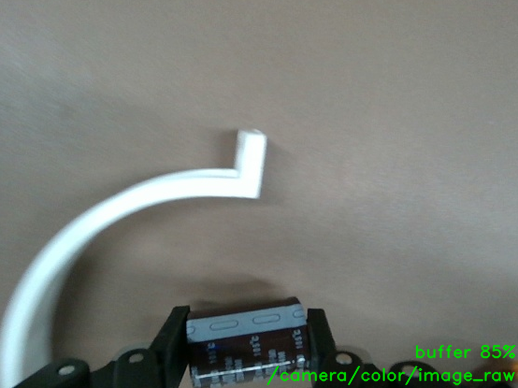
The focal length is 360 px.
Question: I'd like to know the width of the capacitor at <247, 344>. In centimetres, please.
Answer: 2.5 cm

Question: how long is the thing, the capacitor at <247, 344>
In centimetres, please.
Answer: 4.4 cm

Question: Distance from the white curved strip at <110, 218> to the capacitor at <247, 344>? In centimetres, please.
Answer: 6.7 cm

